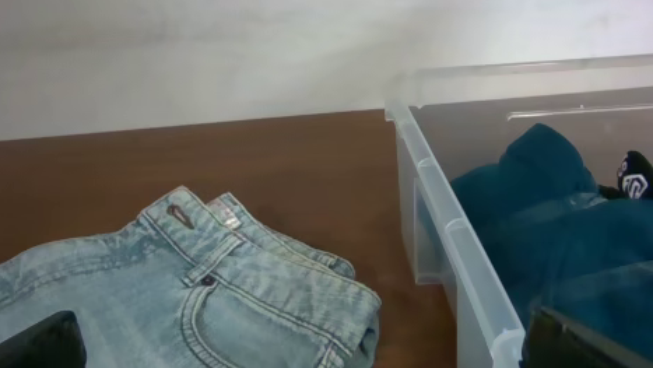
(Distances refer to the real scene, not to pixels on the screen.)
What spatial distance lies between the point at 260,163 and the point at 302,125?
105 millimetres

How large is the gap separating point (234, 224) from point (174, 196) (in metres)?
0.055

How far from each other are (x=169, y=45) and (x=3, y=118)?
0.263m

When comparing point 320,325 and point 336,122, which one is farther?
point 336,122

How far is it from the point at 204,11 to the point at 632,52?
57.3cm

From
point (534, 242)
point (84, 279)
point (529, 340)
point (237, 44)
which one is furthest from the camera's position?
point (237, 44)

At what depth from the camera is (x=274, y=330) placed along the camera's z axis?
0.272 meters

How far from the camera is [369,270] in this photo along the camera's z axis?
0.359 meters

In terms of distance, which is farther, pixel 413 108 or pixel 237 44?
pixel 237 44

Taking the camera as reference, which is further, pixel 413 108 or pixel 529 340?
pixel 413 108

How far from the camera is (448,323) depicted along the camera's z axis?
1.022 feet

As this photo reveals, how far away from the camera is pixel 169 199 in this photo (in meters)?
0.360

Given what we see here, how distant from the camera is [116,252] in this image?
1.075 ft

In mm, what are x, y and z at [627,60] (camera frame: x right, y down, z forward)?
(228, -94, 349)

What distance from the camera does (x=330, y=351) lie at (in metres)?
0.255

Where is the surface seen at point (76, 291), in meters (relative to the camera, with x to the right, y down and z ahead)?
(-0.165, 0.071, 0.292)

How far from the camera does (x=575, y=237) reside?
0.269 m

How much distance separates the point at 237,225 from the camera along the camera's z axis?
0.354m

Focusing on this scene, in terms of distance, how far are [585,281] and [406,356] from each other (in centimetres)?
11.4

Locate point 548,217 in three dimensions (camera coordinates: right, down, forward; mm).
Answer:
(136, 20, 284)

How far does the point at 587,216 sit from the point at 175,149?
45.1 cm

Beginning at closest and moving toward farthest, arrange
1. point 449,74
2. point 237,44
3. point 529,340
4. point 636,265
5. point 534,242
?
point 529,340, point 636,265, point 534,242, point 449,74, point 237,44

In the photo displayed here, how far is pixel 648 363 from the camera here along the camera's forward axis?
2.80 inches
